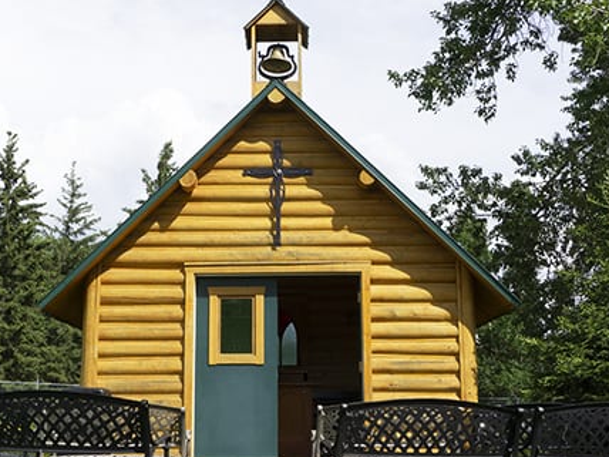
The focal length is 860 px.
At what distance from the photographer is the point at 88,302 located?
38.3 ft

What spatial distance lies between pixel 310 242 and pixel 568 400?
3912 millimetres

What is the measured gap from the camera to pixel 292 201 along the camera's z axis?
12.0 meters

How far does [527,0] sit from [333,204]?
516 centimetres

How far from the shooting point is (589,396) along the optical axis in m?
10.0

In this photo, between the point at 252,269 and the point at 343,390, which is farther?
the point at 343,390

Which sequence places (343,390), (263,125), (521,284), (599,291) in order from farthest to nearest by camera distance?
(521,284) > (343,390) > (263,125) > (599,291)

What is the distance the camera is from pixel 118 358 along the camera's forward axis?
11.6 m

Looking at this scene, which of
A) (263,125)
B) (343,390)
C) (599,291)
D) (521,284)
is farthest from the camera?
(521,284)

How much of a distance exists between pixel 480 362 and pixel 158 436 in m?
22.3

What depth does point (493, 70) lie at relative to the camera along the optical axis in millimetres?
19025

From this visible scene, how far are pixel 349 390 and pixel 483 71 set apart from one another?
794 centimetres

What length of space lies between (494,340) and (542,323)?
6.69 meters

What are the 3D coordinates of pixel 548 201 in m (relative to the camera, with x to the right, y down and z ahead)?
(6.51, -0.72, 23.12)

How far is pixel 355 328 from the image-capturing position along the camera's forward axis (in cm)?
1636

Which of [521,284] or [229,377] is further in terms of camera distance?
[521,284]

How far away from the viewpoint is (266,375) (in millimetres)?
11667

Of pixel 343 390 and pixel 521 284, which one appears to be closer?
pixel 343 390

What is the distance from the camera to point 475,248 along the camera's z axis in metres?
26.6

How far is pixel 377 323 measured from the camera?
11.6m

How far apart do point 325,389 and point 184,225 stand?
5189 mm

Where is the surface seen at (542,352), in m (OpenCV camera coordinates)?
(2.95, 1.54, 10.71)

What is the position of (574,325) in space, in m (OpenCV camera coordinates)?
(3.23, 1.16, 10.36)
